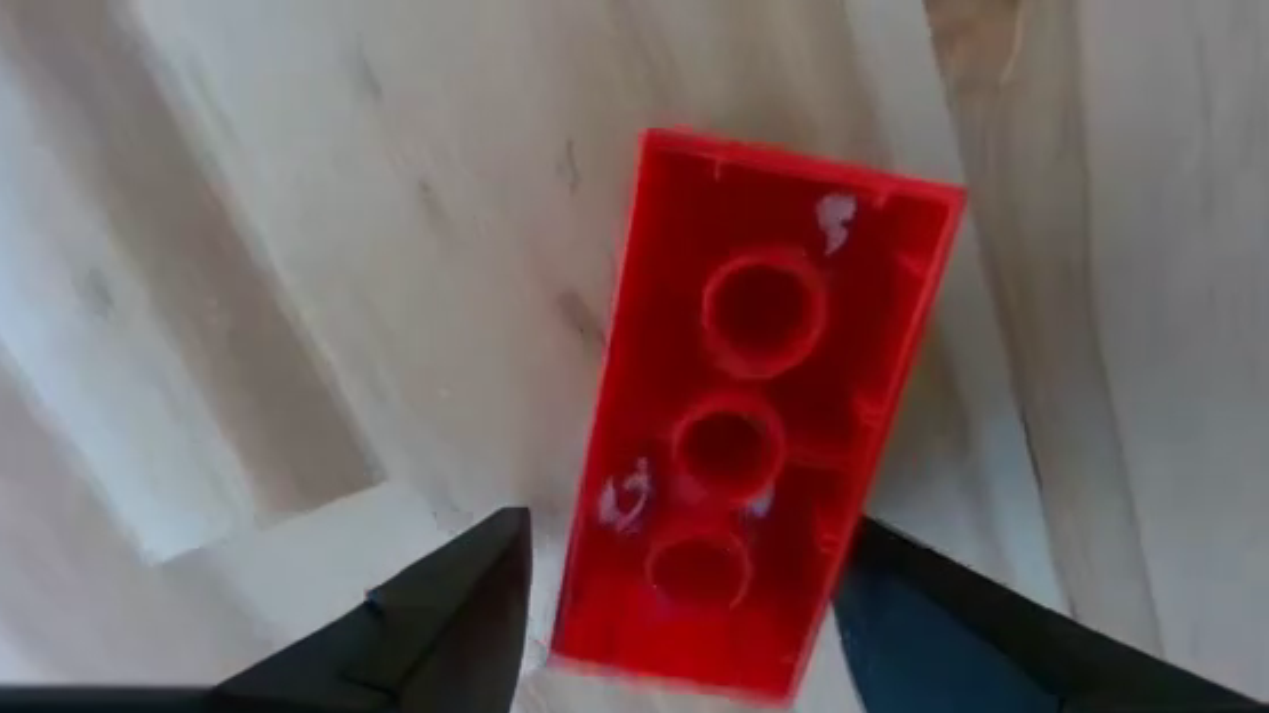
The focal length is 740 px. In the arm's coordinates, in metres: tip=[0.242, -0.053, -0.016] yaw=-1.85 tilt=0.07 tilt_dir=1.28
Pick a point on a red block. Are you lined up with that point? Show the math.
Red block: pixel (757, 515)
Spot straight below the gripper: (693, 547)
Error right in the image: about 0.006 m
Error up in the image: about 0.015 m
Image right, in the arm's axes = (cos(yaw), sin(yaw)) = (cos(-1.85), sin(-1.85)) = (-0.276, -0.961)
Image up, in the arm's axes = (-sin(yaw), cos(yaw)) = (0.961, -0.276)
Move = error right * image right + error up * image up = 0.006 * (-0.276, -0.961) + 0.015 * (0.961, -0.276) = (0.013, -0.010) m
New position = tip + move = (0.242, -0.053) + (0.013, -0.010) = (0.255, -0.063) m
Distance to move = sqrt(0.013^2 + (-0.010)^2) = 0.016 m
Lined up (within 0.02 m)? 0.016 < 0.02, so yes
